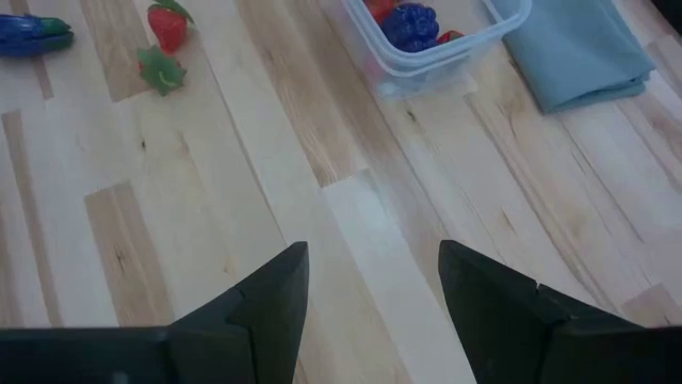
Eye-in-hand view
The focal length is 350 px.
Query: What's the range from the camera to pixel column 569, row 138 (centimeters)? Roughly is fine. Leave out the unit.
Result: 31
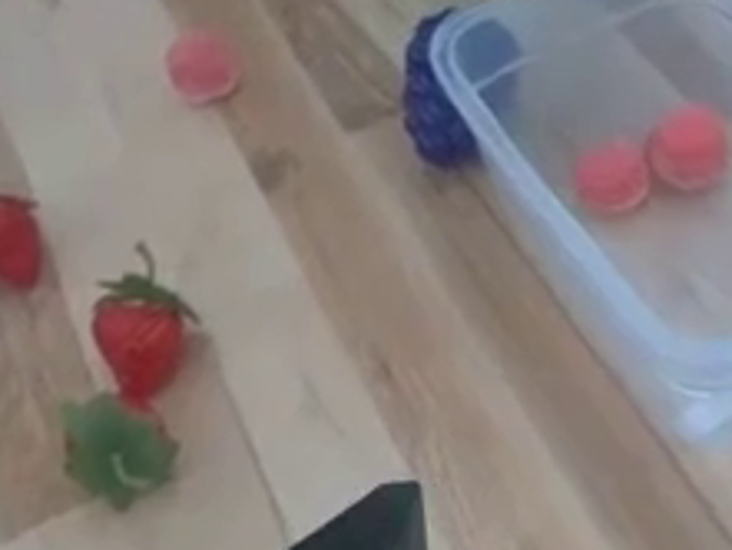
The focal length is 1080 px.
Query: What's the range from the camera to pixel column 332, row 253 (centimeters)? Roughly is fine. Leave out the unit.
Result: 44
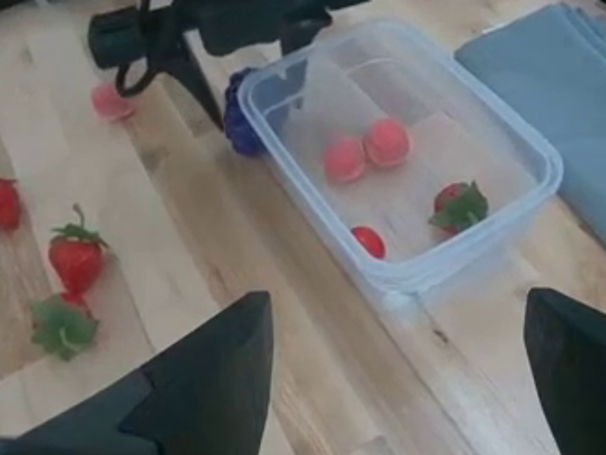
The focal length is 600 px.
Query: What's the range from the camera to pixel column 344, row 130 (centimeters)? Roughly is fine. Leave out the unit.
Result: 45
